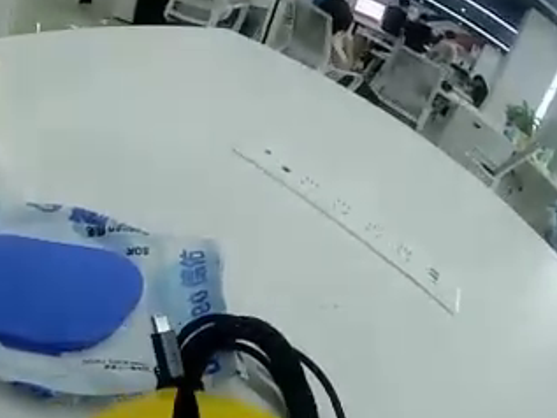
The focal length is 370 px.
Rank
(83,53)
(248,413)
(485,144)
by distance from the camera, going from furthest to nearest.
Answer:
(485,144)
(83,53)
(248,413)

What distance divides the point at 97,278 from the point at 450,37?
568.9 centimetres

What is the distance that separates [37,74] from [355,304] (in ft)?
1.46

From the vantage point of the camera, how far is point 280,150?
43.9cm

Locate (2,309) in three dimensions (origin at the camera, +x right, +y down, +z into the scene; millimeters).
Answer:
(-134, 50, 142)

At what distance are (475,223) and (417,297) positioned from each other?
316mm

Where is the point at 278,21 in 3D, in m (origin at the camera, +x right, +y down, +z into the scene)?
(0.085, -1.759, 3.216)

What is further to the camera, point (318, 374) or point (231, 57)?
point (231, 57)

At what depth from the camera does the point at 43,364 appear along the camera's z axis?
135 mm

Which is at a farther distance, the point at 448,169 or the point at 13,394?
the point at 448,169

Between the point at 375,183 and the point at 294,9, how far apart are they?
7.126ft

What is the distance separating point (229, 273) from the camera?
0.821 feet

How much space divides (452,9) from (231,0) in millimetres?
3639

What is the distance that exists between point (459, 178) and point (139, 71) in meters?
0.65

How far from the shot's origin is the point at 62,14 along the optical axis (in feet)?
10.47

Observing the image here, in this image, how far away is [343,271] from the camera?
0.31 meters

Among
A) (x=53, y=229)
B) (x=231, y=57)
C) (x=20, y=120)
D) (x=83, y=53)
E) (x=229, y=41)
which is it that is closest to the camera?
(x=53, y=229)

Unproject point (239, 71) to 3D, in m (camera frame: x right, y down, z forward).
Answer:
(-0.062, -0.256, 0.657)

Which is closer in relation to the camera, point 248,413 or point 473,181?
point 248,413

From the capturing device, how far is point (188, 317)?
0.19 meters

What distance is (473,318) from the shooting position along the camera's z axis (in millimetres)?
342

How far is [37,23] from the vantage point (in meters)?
2.73

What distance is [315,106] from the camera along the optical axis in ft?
2.14
